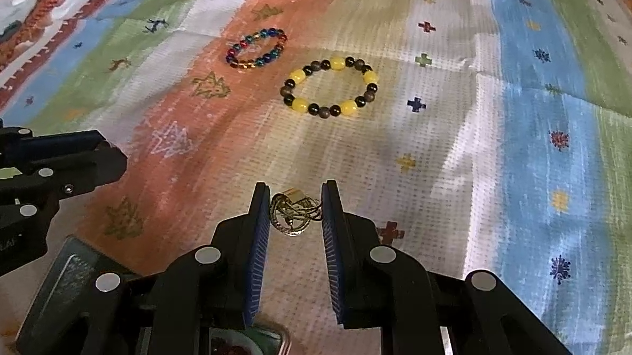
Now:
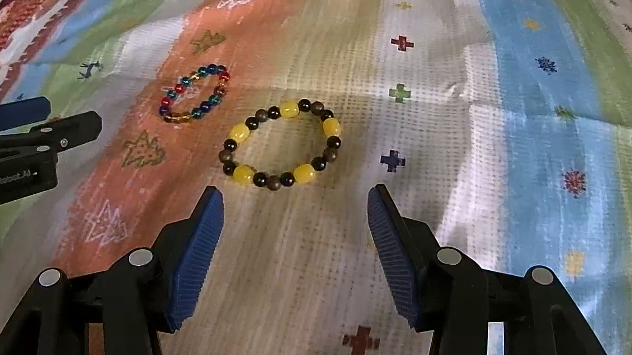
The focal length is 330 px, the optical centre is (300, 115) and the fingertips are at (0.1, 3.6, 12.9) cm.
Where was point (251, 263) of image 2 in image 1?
[302, 169]
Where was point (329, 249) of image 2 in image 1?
[366, 162]
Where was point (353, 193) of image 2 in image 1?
[386, 124]
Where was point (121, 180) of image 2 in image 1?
[190, 107]
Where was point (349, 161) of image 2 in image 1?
[383, 103]
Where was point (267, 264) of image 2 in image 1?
[315, 170]
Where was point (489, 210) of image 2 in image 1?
[489, 148]
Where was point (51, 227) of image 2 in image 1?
[114, 142]
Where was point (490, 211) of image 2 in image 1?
[490, 149]
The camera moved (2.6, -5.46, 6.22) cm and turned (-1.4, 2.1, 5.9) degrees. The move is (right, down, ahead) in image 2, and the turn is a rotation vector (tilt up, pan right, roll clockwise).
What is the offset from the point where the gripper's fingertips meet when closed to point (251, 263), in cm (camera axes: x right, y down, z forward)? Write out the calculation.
In image 1: (302, 169)
Lens distortion: too large to triangulate
Depth by eye ≈ 18.2 cm
Right of the camera ≈ -3.0 cm
Down from the camera ≈ 8.9 cm
Offset = (right, down, depth) − fingertips = (-3.0, 8.9, 18.2) − (0.1, 3.6, 12.9) = (-3.1, 5.3, 5.3) cm
Would the fingertips close on that exact spot? no
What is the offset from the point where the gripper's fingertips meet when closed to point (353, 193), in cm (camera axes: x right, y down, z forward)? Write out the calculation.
In image 1: (386, 124)
Lens distortion: small
With the camera's turn undone = (386, 124) rotated by (1.4, -2.1, -5.9) degrees = (373, 108)
Disparity in y = 108 − 193 = -85 px
Pixels from centre = 108 − 115 = -7 px
Depth = (focal length × move down − pixels from centre × move ahead) ÷ disparity = (330 × (-5.46) − (-7) × 6.22) ÷ (-85) = (-1801.8 − (-43.54)) ÷ (-85) = -1758.26 ÷ (-85) = 20.7 cm
Right of the camera = (x − centre x) × depth ÷ focal length = (353 − 300) × 20.7 ÷ 330 = 3.3 cm
Down from the camera = (y − centre y) × depth ÷ focal length = (193 − 115) × 20.7 ÷ 330 = 4.9 cm
Offset = (right, down, depth) − fingertips = (3.3, 4.9, 20.7) − (0.1, 3.6, 12.9) = (3.2, 1.3, 7.8) cm
Would the fingertips close on that exact spot? no
